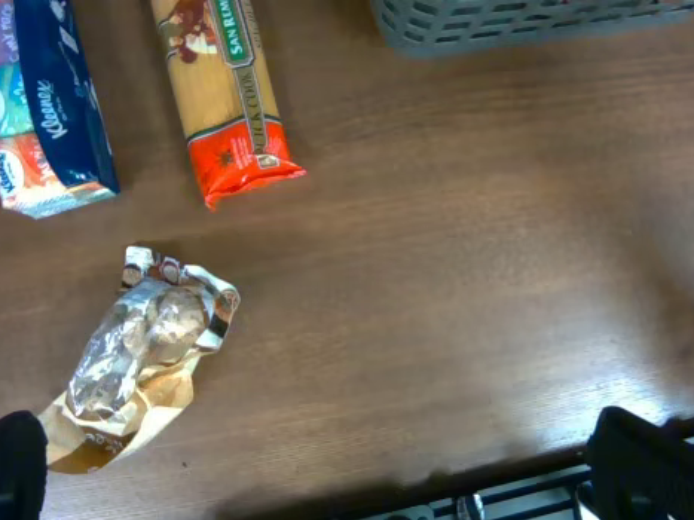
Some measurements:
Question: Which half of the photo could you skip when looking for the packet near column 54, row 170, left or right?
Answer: right

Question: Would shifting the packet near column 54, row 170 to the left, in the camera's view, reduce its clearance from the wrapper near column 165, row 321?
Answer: no

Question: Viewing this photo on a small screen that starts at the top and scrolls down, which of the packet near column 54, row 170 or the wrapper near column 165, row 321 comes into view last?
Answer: the wrapper

